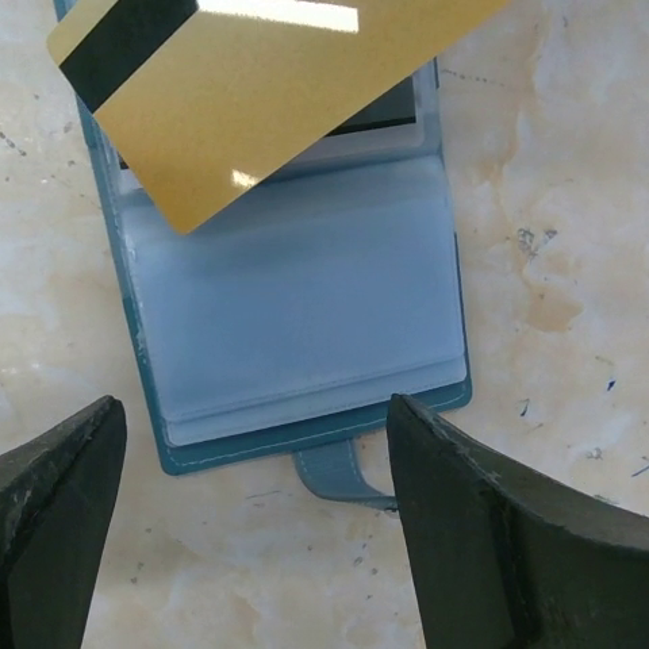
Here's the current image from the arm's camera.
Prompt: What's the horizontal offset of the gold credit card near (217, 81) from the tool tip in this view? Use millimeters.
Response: Left by 7 millimetres

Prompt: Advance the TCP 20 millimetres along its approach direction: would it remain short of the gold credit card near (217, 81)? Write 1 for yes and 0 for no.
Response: 1

